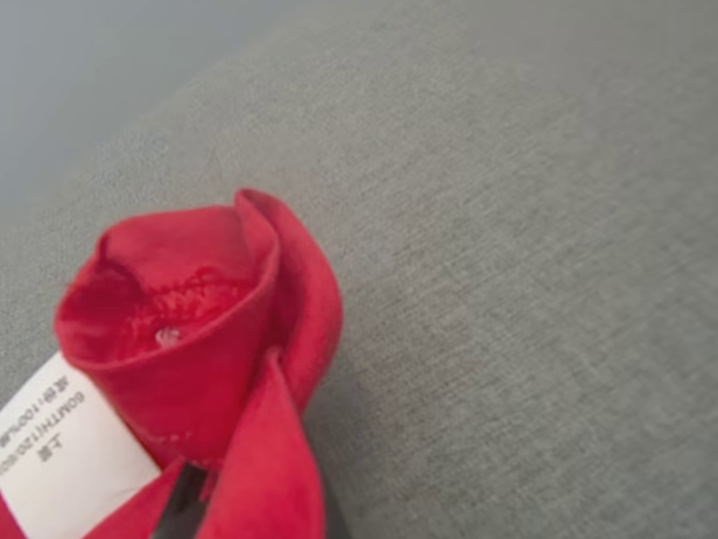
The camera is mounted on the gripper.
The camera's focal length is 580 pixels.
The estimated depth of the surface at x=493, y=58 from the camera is 208 millimetres.
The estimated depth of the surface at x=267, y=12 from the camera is 590 millimetres.
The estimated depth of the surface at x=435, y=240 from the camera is 157 millimetres.
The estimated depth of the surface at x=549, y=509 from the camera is 103 millimetres.
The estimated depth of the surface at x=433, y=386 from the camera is 127 millimetres.
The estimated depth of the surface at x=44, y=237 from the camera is 241 millimetres.
